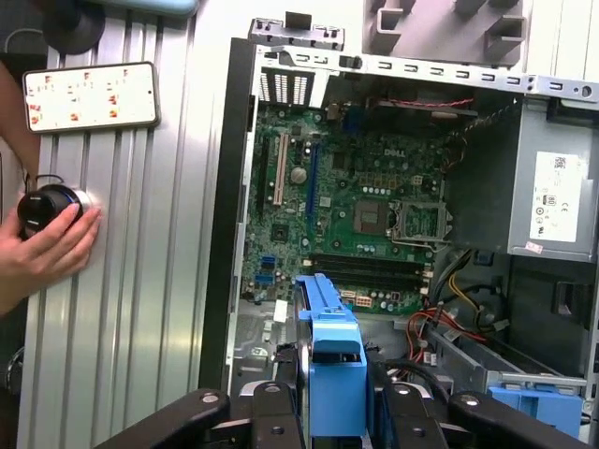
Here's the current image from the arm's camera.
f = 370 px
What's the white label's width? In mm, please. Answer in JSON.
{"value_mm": 43}
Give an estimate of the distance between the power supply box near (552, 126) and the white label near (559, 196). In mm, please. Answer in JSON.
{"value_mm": 62}
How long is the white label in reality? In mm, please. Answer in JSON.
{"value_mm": 78}
